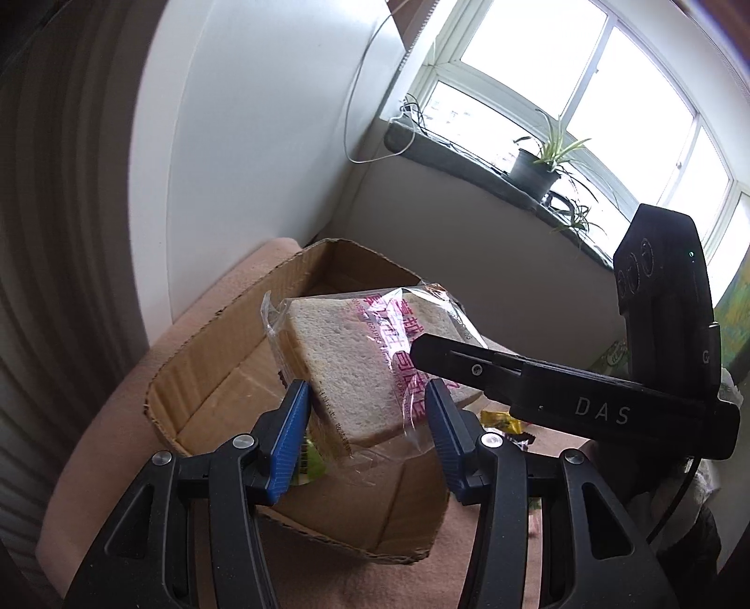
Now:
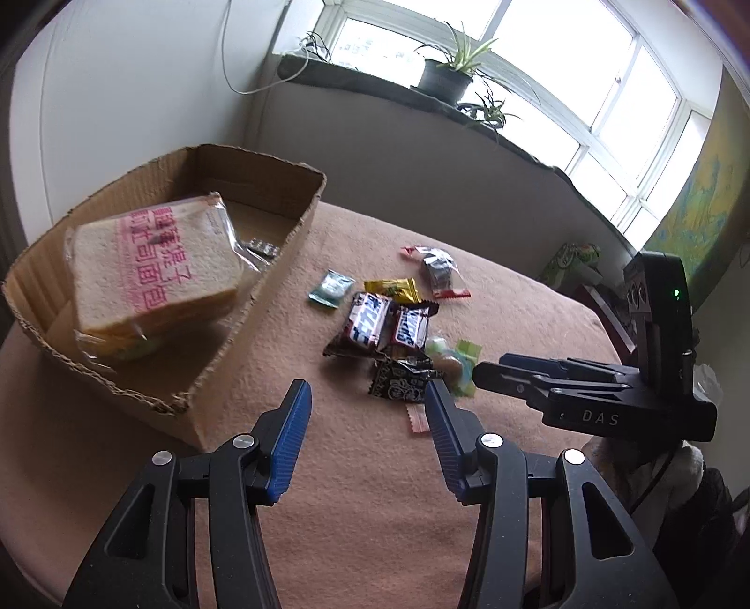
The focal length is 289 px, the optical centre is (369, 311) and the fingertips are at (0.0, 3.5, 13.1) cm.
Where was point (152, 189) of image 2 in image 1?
[292, 282]
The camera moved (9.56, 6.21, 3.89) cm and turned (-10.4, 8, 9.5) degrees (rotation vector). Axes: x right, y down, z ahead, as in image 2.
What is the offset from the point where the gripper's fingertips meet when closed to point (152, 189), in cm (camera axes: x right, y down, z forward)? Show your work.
In image 1: (292, 282)
Lens distortion: too large to triangulate
Depth ≈ 19.9 cm
Right of the camera ≈ -20.8 cm
Down from the camera ≈ -11.7 cm
From the fingertips = (right, down, depth) - fingertips = (-20.8, -11.7, 19.9) - (0.0, 3.5, 13.1) = (-20.8, -15.2, 6.8) cm
Would closing now pinch that exact spot? no
